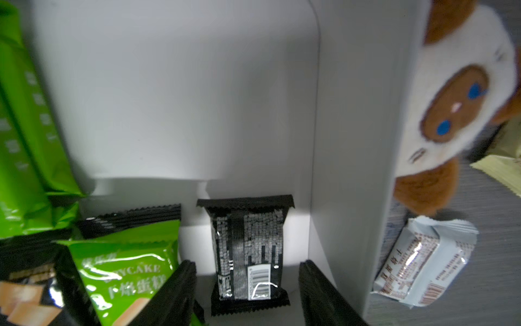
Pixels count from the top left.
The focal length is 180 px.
Q: Of the gripper's left or right sides in the wrist camera view, which one lacks the plush toy?
A: left
Q: Sorting items by how far they are from the camera, closest first, does the plush toy come after the white packet at <433, 248>?
A: no
Q: With y measured upward from the image's bottom edge, is the y of the plush toy greater than the y of the white packet at <433, 248>?
A: yes
Q: If the white packet at <433, 248> started tipping sideways toward the black packet at <248, 220>, which side of the white packet at <433, 248>, right or left as the camera sees it, would need a brace?
A: left
Q: If the photo were cut along a vertical line running between the plush toy and the black packet at <248, 220>, which piece would hold the plush toy, the left or right one?
A: right
Q: In the camera image, which side of the white packet at <433, 248>, right or left, is the one nearer the gripper?
A: left
